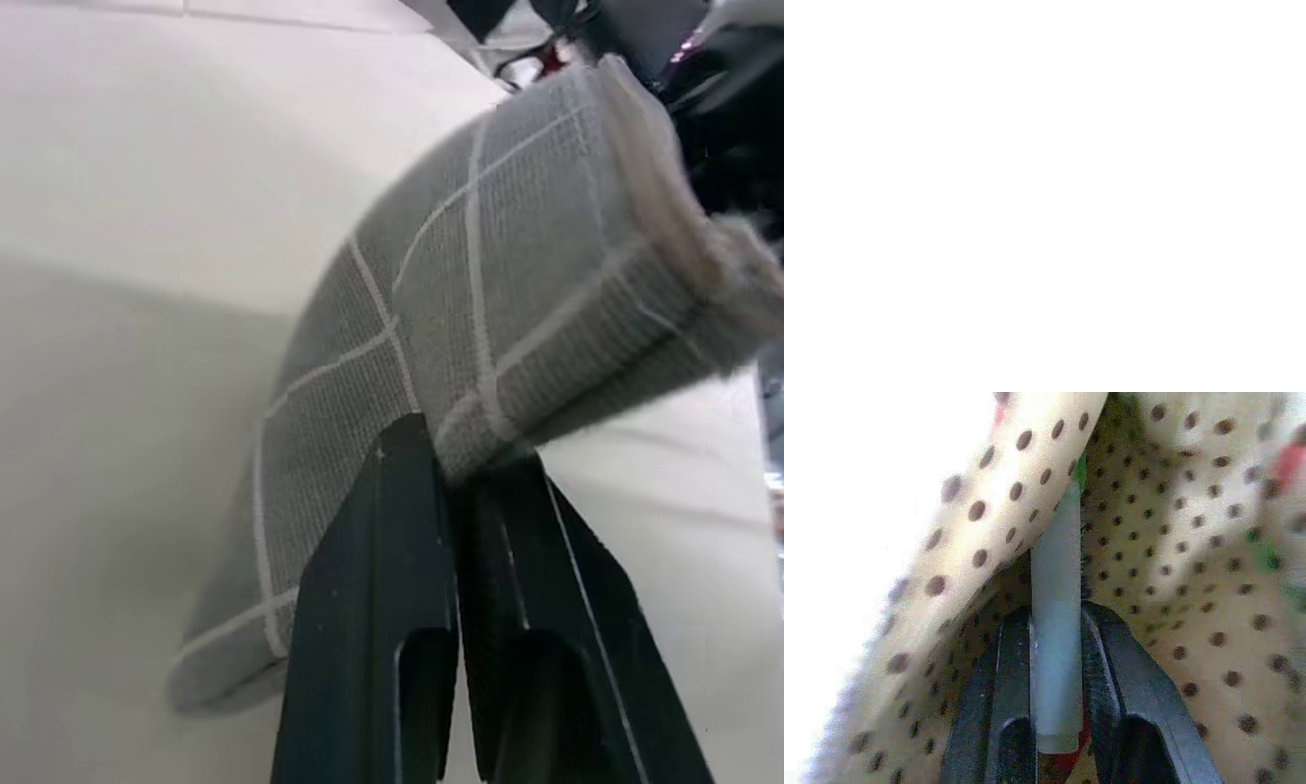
- the marker at x=1056, y=637 distance from lens: 9 centimeters
- pixel x=1064, y=724 depth value: 9 centimeters
- lens-to-pouch at x=1167, y=556 distance: 10 centimeters
